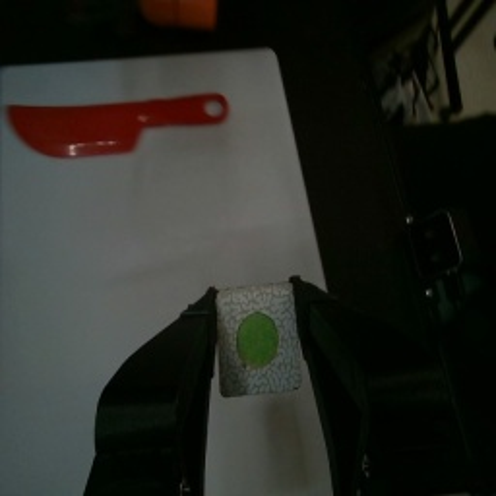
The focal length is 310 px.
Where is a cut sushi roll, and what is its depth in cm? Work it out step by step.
Pixel: (258, 343)
Edges: (220, 343), (297, 336)
Apparent size = sqrt((297 - 220)**2 + (343 - 336)**2) = 77 px
True size ~ 3.1 cm
Depth = focal length * true size / apparent size = 310 * 3.1 / 77 = 12.5 cm
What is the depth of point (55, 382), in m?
0.23
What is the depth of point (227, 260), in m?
0.27
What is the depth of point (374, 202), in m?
0.31
